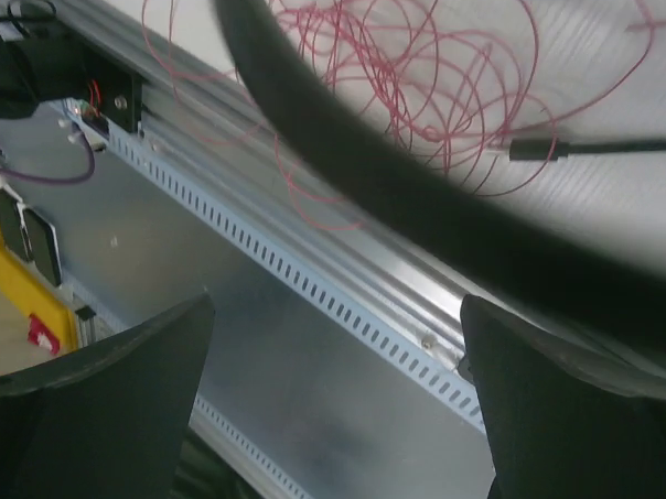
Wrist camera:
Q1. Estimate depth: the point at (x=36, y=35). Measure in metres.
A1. 0.458

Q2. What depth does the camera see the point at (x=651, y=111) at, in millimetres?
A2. 224

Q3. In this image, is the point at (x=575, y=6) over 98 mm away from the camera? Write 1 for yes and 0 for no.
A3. 1

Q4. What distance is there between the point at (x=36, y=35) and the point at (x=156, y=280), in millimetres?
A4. 312

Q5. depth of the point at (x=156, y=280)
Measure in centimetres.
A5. 60.0

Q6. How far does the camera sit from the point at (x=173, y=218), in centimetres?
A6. 51.3

